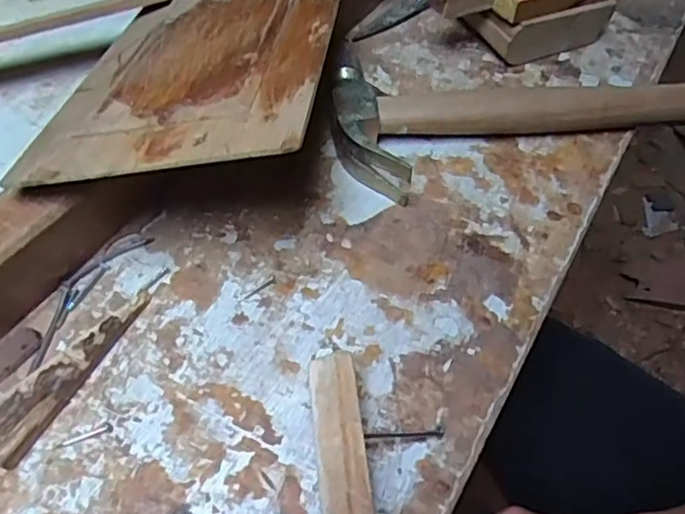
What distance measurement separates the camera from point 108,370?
325mm

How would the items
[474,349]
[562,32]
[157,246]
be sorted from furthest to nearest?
[562,32] > [157,246] > [474,349]

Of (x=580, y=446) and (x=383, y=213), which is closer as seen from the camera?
(x=383, y=213)

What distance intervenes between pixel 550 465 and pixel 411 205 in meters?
0.379

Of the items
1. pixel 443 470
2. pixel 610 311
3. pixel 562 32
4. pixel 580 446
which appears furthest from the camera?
pixel 610 311

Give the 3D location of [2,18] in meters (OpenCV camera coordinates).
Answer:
(-0.261, -0.185, 0.491)

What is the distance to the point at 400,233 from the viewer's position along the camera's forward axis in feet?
1.229

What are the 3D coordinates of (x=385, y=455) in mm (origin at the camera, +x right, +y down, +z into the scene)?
(21, 95, 302)

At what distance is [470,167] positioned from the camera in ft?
1.346

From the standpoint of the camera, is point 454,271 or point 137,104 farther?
point 454,271

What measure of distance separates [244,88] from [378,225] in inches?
4.69

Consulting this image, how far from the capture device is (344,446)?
27.8cm

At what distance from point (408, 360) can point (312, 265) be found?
0.080 m

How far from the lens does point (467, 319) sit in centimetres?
34.4

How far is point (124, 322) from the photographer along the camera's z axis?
1.088 feet

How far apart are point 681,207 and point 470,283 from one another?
115.7 cm

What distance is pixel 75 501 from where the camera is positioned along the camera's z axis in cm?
28.8

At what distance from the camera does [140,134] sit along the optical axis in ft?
1.011

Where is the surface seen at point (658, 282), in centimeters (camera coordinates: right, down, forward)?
(64.2, 5.2, 121.4)

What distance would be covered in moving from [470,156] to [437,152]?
23 mm

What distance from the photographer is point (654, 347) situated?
1153 millimetres

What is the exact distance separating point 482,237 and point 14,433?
0.860 feet
